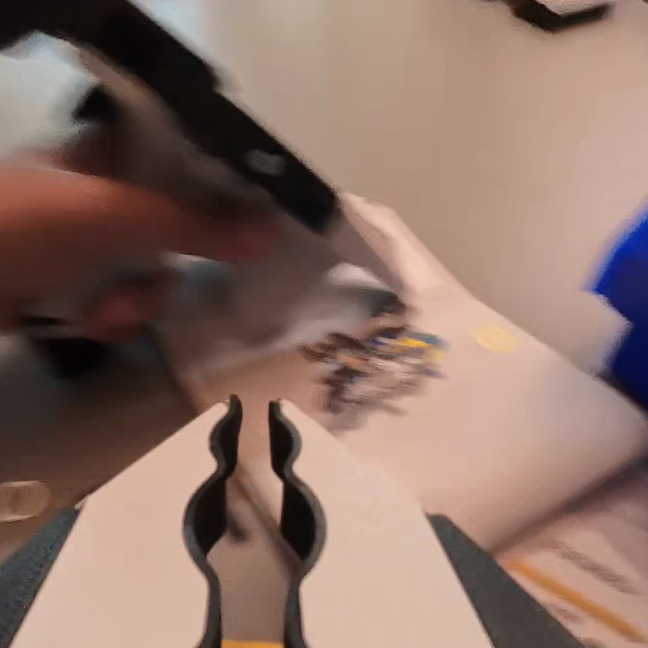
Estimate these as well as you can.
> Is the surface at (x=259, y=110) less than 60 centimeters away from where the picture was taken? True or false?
true
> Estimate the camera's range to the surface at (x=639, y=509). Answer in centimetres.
20 centimeters
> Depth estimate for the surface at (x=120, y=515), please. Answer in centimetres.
8 centimeters
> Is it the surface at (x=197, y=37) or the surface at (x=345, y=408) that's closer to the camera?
the surface at (x=345, y=408)
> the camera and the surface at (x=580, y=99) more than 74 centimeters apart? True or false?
false
